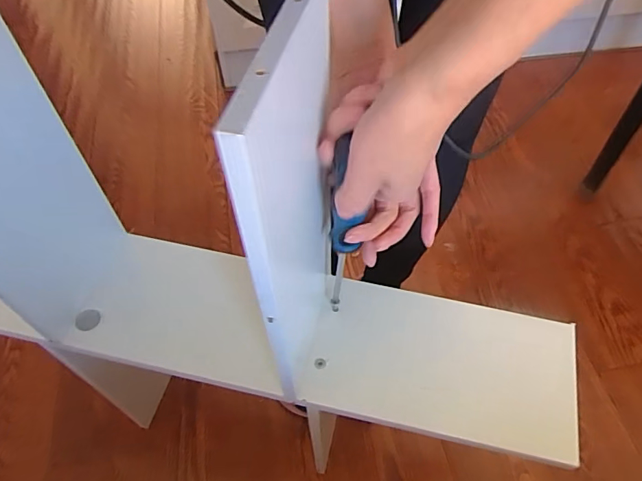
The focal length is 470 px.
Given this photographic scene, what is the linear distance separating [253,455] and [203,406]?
113 mm

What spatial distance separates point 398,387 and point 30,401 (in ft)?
2.143

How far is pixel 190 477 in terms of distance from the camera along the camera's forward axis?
2.136ft

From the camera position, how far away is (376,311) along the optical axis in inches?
18.75

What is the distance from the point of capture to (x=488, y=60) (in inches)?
9.15

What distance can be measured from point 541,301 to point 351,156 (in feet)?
2.202

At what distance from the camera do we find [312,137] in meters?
0.323

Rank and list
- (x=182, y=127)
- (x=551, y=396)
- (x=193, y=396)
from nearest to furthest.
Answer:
1. (x=551, y=396)
2. (x=193, y=396)
3. (x=182, y=127)

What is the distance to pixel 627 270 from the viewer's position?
33.57 inches

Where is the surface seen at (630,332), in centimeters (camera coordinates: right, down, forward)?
(53.8, 16.2, 77.4)

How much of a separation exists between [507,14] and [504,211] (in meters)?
0.799

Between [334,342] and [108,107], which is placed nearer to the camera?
[334,342]

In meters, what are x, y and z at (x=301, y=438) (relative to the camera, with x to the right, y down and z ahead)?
(-0.030, 0.307, 0.685)

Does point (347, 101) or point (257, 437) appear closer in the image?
point (347, 101)

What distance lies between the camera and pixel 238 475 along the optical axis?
0.652 meters

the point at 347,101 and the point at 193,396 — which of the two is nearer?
the point at 347,101

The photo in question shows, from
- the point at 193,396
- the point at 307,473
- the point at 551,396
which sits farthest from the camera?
the point at 193,396

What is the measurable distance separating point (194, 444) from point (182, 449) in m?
0.017

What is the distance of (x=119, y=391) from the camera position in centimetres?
61.4

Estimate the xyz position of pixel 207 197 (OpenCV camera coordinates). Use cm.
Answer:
(-21.6, -7.5, 93.1)

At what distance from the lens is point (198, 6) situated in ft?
4.676

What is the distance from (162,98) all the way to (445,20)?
110.0 centimetres

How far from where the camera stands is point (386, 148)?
26.9cm
